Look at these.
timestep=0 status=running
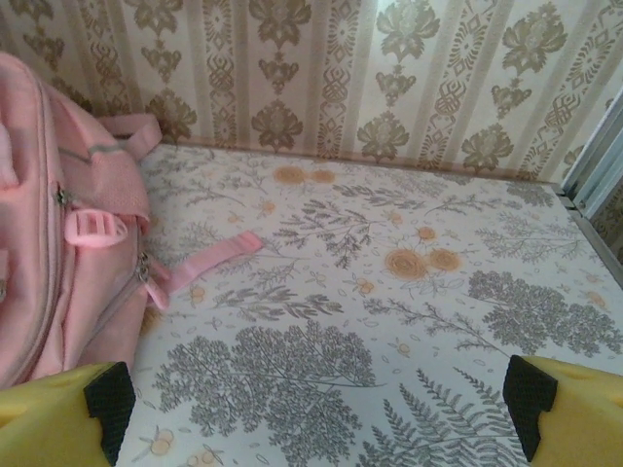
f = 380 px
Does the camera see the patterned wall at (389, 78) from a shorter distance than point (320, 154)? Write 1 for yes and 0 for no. 1
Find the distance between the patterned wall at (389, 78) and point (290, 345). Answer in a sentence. The distance is about 13 in.
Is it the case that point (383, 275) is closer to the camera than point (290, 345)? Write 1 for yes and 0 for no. 0
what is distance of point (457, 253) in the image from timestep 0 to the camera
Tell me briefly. 15 in, roughly.
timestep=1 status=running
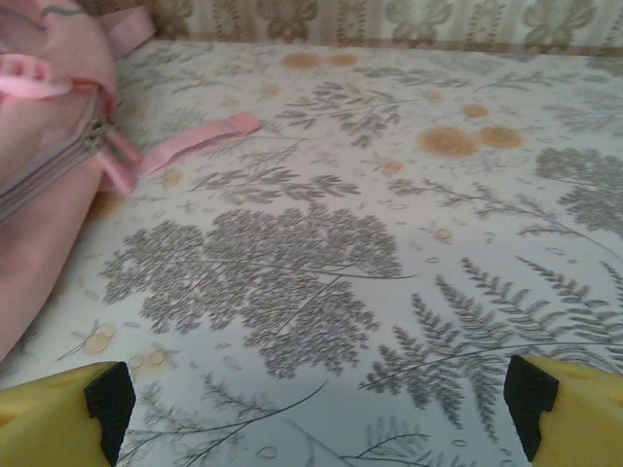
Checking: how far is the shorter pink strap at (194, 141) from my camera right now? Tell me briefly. Approximately 11 in.
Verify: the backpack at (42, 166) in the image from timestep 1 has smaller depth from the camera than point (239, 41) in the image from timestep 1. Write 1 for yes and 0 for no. 1
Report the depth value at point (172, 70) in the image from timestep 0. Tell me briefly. Maybe 18 in.
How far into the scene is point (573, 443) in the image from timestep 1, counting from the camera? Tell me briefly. 3 in from the camera.
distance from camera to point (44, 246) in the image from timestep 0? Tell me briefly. Around 9 in.
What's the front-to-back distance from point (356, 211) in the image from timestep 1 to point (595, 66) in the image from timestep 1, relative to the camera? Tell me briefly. By about 5 in.
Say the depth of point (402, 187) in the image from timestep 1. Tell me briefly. Roughly 10 in from the viewpoint.
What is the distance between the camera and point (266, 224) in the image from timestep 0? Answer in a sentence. It's 15 in away.
